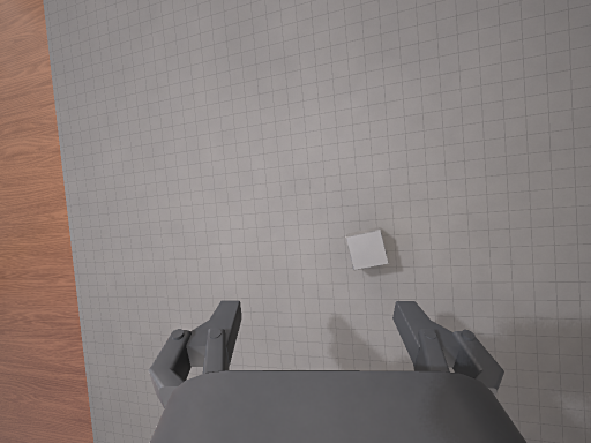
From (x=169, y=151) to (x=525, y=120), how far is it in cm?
26.6

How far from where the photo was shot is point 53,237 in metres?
1.410

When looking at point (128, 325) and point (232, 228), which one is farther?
point (128, 325)

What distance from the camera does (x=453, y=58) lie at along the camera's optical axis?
0.566 feet

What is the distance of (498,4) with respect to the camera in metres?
0.164

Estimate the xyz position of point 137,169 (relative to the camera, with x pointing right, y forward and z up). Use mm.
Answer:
(-146, 241, 49)

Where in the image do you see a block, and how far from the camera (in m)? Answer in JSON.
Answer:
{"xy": [367, 248], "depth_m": 0.171}

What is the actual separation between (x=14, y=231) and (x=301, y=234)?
2.052 meters

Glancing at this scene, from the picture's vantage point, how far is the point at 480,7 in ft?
0.547

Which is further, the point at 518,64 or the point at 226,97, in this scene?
the point at 226,97

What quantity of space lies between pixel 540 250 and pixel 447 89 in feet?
0.395

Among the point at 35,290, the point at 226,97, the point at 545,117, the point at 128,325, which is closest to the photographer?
the point at 545,117

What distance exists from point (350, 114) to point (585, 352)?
0.215 m

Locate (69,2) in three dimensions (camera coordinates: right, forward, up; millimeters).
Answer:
(-216, 250, 210)

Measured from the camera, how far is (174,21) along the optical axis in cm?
22.3

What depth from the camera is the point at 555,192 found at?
0.533ft

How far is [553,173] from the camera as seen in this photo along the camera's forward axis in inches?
6.39

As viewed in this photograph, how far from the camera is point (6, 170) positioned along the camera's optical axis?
147.3cm
